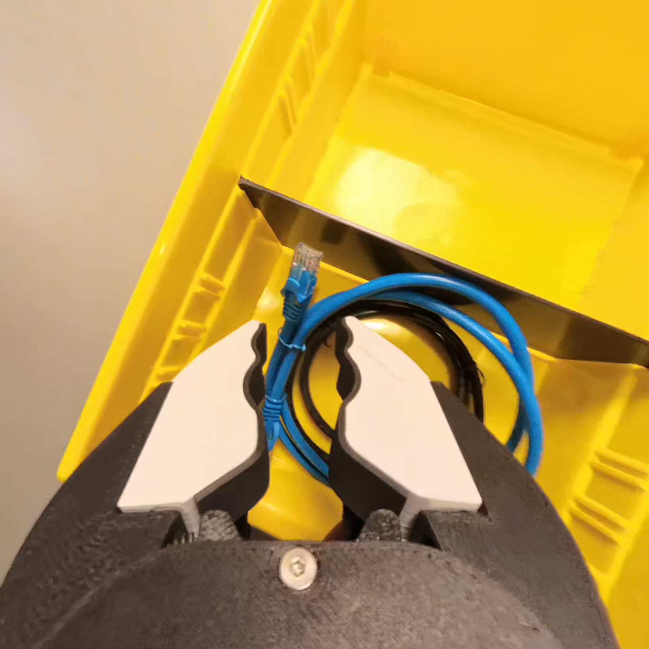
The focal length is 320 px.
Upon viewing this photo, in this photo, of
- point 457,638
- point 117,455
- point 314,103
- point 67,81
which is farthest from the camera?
point 67,81

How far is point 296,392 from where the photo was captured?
0.669ft

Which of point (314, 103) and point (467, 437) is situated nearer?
point (467, 437)

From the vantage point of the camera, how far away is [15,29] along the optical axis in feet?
0.78

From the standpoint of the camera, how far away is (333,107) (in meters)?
0.20

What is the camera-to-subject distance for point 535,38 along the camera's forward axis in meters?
0.18

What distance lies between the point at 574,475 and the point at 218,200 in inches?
8.10

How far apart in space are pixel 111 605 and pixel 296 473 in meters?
0.17

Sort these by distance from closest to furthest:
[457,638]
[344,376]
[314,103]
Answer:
1. [457,638]
2. [344,376]
3. [314,103]

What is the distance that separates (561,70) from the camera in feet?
0.61

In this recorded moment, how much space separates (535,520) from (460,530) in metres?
0.01

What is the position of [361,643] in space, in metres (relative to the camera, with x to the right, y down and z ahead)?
(0.005, 0.042, 0.040)

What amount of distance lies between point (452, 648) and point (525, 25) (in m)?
0.25

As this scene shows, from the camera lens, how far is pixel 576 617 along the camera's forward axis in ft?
0.15

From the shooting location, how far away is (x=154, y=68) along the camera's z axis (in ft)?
0.76

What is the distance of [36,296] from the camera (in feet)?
0.72

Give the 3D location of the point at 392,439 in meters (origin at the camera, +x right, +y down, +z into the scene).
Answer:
(0.016, 0.027, 0.075)

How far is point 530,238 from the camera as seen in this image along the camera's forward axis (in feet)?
0.70

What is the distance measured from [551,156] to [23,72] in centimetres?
36.7

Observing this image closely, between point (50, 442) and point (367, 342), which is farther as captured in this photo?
point (50, 442)

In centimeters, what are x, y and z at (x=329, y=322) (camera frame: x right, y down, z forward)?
(0.2, -0.1, 19.4)

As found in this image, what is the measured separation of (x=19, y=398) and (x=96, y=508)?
23.4 cm

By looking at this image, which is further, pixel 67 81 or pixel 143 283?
pixel 67 81
